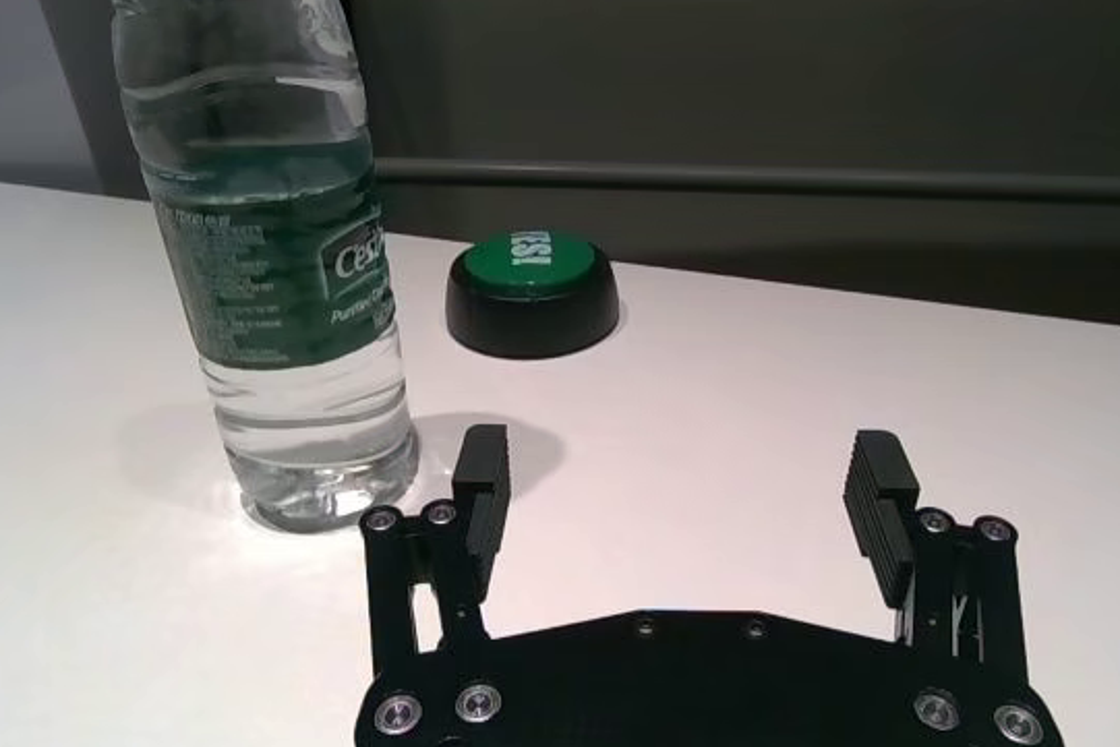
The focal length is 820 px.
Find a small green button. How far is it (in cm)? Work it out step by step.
Location: (526, 263)
Opposite edges: (464, 263), (593, 263)
Span in pixels = 593 - 464 = 129 px
Physical span ~ 6.1 cm
Depth = focal length * physical span / span in pixels = 820 * 6.1 / 129 = 38.8 cm
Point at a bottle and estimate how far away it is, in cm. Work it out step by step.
Location: (241, 92)
Opposite edges: (155, 206), (371, 152)
Span in pixels = sqrt((371 - 155)**2 + (206 - 152)**2) = 223 px
Physical span ~ 5.9 cm
Depth = focal length * physical span / span in pixels = 820 * 5.9 / 223 = 21.7 cm
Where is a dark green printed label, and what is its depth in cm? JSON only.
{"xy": [282, 280], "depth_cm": 22.9}
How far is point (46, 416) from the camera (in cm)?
34.1
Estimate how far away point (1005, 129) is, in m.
0.86
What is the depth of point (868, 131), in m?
0.88
